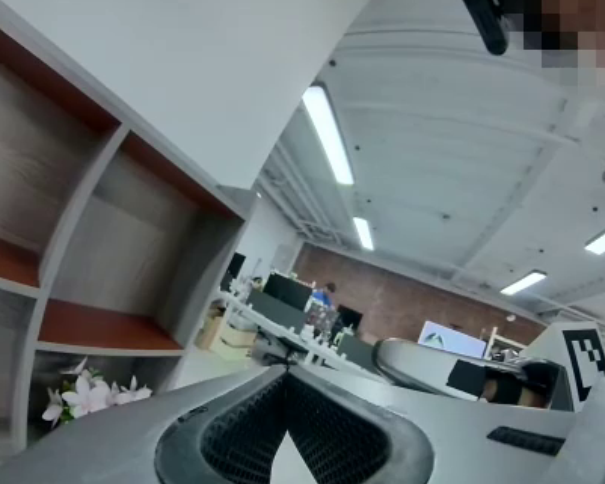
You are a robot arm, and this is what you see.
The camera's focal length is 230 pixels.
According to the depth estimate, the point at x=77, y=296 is 28 centimeters from the camera.
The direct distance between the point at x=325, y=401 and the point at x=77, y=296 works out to 44 centimeters.
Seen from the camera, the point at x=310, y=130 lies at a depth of 257 centimeters.
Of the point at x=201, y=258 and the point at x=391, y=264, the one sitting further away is the point at x=391, y=264.
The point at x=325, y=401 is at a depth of 7 centimeters.
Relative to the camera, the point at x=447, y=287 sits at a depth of 446 centimeters.
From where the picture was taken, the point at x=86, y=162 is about 21 centimeters away.
